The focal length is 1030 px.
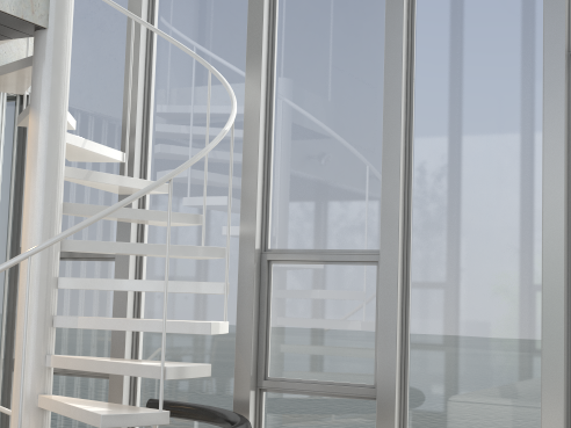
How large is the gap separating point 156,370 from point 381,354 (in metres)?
1.54

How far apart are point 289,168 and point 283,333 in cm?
100

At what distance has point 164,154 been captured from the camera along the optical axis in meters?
6.69

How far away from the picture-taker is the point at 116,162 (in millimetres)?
6856

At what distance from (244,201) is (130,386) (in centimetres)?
144

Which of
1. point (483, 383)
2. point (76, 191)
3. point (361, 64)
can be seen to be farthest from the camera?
point (76, 191)

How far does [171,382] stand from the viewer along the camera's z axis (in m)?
6.51

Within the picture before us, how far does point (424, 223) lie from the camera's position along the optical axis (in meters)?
5.86

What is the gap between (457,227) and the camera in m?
5.77

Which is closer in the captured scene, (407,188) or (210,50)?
(407,188)

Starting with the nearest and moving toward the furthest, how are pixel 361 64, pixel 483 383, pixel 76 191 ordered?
pixel 483 383 < pixel 361 64 < pixel 76 191

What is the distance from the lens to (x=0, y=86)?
6138 millimetres

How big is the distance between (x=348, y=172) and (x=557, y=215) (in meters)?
1.28

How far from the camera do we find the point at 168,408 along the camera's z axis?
20.1 feet

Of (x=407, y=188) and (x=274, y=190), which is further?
(x=274, y=190)

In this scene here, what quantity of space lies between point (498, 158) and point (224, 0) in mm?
2096

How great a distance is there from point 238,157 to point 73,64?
4.96ft

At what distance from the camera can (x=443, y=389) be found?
5.72 m

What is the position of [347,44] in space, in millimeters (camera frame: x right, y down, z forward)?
(373, -1019, 6175)

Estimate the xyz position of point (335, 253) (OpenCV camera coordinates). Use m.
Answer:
(0.30, 0.23, 6.05)

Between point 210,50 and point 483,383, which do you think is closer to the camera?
point 483,383

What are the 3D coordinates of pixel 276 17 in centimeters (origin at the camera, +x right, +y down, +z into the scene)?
(-5, -123, 641)

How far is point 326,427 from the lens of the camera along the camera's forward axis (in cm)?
601
